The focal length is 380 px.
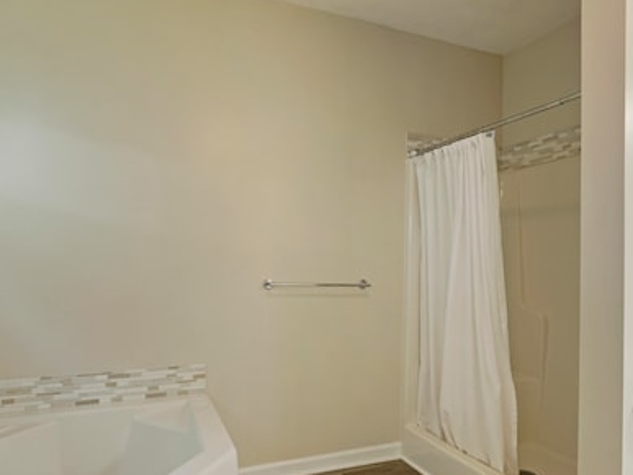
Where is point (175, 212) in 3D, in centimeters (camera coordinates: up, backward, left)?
(12, -192, 73)

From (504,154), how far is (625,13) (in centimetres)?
137

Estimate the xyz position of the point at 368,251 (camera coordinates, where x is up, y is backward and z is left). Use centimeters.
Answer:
(-10, -236, -30)

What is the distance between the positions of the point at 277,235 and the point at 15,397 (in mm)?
1448

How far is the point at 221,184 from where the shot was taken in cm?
202

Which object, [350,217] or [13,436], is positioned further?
[350,217]

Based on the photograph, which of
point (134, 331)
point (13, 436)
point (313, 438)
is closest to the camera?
point (13, 436)

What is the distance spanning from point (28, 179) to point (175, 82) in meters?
0.83

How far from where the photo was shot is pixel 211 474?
1.16m

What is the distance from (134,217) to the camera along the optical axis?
1.83 metres

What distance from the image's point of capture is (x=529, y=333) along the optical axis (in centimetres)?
250

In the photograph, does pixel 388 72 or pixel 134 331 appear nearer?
pixel 134 331

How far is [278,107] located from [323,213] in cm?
64

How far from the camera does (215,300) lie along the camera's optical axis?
1974 mm

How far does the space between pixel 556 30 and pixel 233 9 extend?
192 cm

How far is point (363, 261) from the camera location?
7.68 feet

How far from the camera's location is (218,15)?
206cm

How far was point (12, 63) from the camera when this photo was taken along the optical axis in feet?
5.45

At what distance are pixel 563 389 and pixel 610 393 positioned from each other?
1.15 metres

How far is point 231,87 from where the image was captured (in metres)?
2.07

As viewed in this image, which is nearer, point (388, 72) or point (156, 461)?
point (156, 461)

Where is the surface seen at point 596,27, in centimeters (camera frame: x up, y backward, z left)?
(71, -145, -94)

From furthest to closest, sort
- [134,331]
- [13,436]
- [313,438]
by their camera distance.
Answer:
[313,438]
[134,331]
[13,436]
